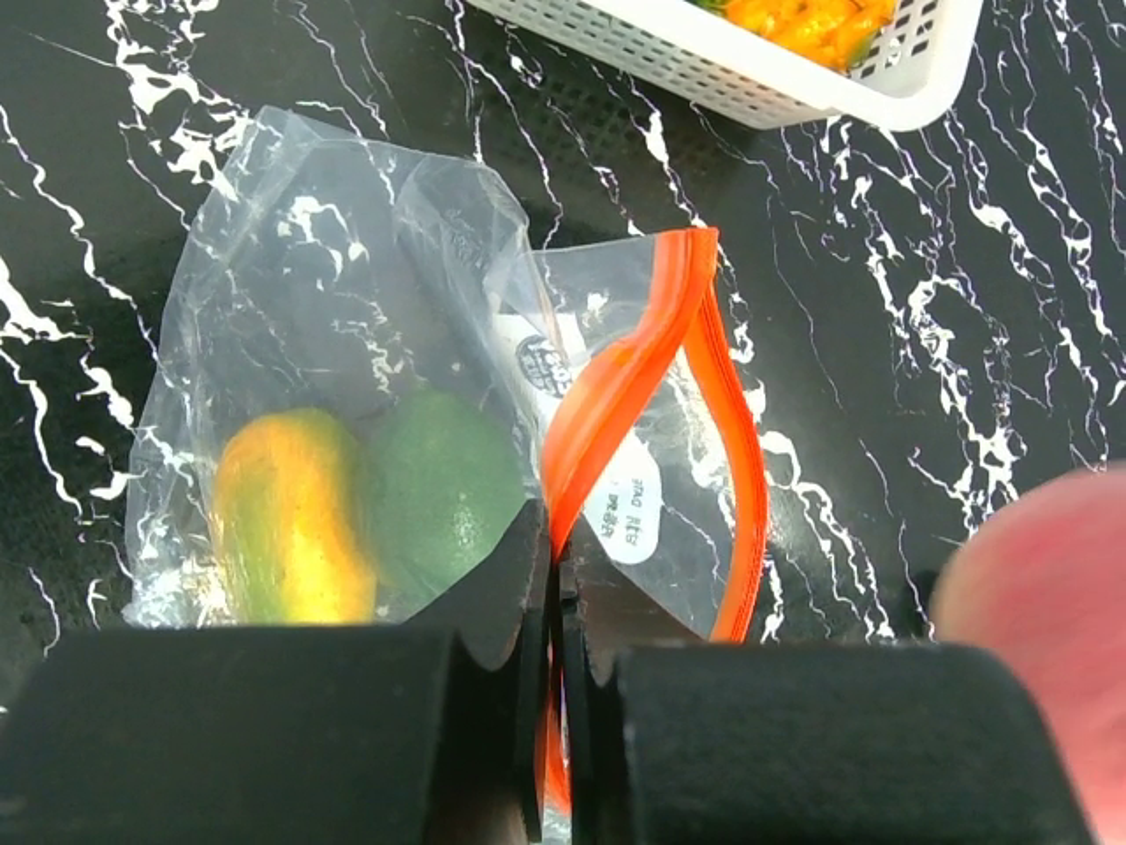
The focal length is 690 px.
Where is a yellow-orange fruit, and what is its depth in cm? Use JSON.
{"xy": [289, 520], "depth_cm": 31.7}
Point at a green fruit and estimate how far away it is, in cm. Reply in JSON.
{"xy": [438, 493], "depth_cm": 33.5}
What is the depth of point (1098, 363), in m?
0.473
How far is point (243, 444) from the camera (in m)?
0.321
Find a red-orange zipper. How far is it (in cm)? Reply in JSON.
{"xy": [614, 377], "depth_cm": 12.5}
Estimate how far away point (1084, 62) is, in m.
0.469
